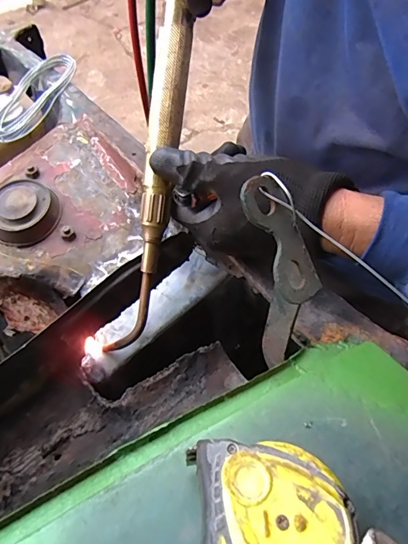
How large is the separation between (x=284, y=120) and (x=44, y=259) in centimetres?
26.5

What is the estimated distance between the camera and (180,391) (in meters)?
0.39

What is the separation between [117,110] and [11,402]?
1.98 m

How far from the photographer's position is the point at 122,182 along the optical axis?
0.45 meters

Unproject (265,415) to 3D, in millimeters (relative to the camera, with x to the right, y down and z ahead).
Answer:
(34, 80, 239)

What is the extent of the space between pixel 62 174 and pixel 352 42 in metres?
0.33

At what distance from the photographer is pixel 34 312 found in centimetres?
43.5

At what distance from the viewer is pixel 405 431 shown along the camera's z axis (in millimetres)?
236

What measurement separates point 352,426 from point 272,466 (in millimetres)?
72

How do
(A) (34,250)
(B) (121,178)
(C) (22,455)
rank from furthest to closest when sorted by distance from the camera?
1. (B) (121,178)
2. (A) (34,250)
3. (C) (22,455)

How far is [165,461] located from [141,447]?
3.6 cm

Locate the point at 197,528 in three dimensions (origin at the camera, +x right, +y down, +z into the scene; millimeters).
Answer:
(-4, 121, 204)

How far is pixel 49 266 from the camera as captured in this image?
0.40 meters

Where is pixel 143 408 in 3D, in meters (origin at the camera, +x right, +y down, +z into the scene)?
(-0.056, 0.123, 0.377)

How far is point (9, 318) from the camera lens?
43.6cm

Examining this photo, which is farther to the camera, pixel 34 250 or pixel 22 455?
pixel 34 250

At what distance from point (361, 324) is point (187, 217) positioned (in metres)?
0.15

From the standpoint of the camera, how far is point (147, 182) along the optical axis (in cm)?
32.6

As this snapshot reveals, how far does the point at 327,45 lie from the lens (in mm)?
285

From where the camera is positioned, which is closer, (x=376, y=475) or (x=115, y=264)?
(x=376, y=475)

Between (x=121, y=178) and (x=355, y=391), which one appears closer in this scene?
(x=355, y=391)

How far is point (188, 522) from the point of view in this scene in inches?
8.11

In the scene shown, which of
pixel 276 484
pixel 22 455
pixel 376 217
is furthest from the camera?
pixel 22 455
